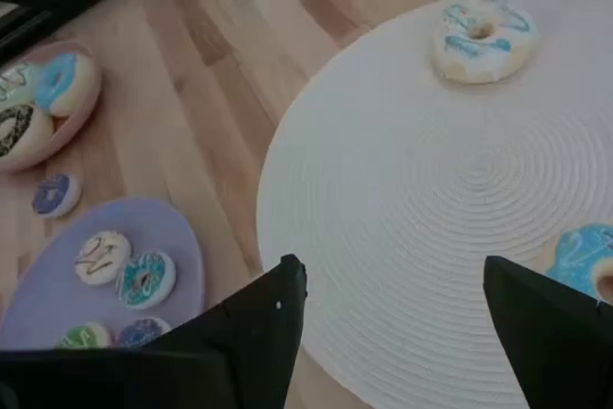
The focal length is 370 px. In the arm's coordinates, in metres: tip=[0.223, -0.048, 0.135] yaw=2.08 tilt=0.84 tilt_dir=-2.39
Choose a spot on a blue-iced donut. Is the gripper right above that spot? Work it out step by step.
Blue-iced donut: at (605, 251)
Spot straight below the gripper: (437, 331)
Offset right in the picture ≈ 0.097 m
Offset up in the picture ≈ 0.035 m
Picture right, in the arm's axes = (cos(yaw), sin(yaw)) = (cos(2.08), sin(2.08)) = (-0.487, 0.873)
Picture up, in the arm's axes = (-sin(yaw), cos(yaw)) = (-0.873, -0.487)
Move = offset right × picture right + offset up × picture up = 0.097 × (-0.487, 0.873) + 0.035 × (-0.873, -0.487) = (-0.078, 0.068) m
New position = tip + move = (0.223, -0.048) + (-0.078, 0.068) = (0.145, 0.020) m
Distance to move = √((-0.078)² + 0.068²) = 0.103 m
Lined up (within 0.02 m)? 0.103 ≥ 0.02, so no
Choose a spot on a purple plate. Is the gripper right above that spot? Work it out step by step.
Purple plate: at (58, 302)
Spot straight below the gripper: (437, 331)
Offset right in the picture ≈ -0.329 m
Offset up in the picture ≈ 0.031 m
Picture right, in the arm's axes = (cos(yaw), sin(yaw)) = (cos(2.08), sin(2.08)) = (-0.487, 0.873)
Picture up, in the arm's axes = (-sin(yaw), cos(yaw)) = (-0.873, -0.487)
Move = offset right × picture right + offset up × picture up = -0.329 × (-0.487, 0.873) + 0.031 × (-0.873, -0.487) = (0.133, -0.302) m
New position = tip + move = (0.223, -0.048) + (0.133, -0.302) = (0.356, -0.350) m
Distance to move = √(0.133² + (-0.302)²) = 0.330 m
Lined up (within 0.02 m)? 0.330 ≥ 0.02, so no
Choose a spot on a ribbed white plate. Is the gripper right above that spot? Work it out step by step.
Ribbed white plate: at (429, 174)
Spot straight below the gripper: (437, 331)
Offset right in the picture ≈ 0.003 m
Offset up in the picture ≈ 0.115 m
Picture right, in the arm's axes = (cos(yaw), sin(yaw)) = (cos(2.08), sin(2.08)) = (-0.487, 0.873)
Picture up, in the arm's axes = (-sin(yaw), cos(yaw)) = (-0.873, -0.487)
Move = offset right × picture right + offset up × picture up = 0.003 × (-0.487, 0.873) + 0.115 × (-0.873, -0.487) = (-0.102, -0.053) m
New position = tip + move = (0.223, -0.048) + (-0.102, -0.053) = (0.121, -0.101) m
Distance to move = √((-0.102)² + (-0.053)²) = 0.115 m
Lined up (within 0.02 m)? 0.115 ≥ 0.02, so no
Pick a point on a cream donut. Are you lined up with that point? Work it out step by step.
Cream donut: at (485, 39)
Spot straight below the gripper: (437, 331)
Offset right in the picture ≈ 0.056 m
Offset up in the picture ≈ 0.211 m
Picture right, in the arm's axes = (cos(yaw), sin(yaw)) = (cos(2.08), sin(2.08)) = (-0.487, 0.873)
Picture up, in the arm's axes = (-sin(yaw), cos(yaw)) = (-0.873, -0.487)
Move = offset right × picture right + offset up × picture up = 0.056 × (-0.487, 0.873) + 0.211 × (-0.873, -0.487) = (-0.211, -0.054) m
New position = tip + move = (0.223, -0.048) + (-0.211, -0.054) = (0.012, -0.102) m
Distance to move = √((-0.211)² + (-0.054)²) = 0.218 m
Lined up (within 0.02 m)? 0.218 ≥ 0.02, so no
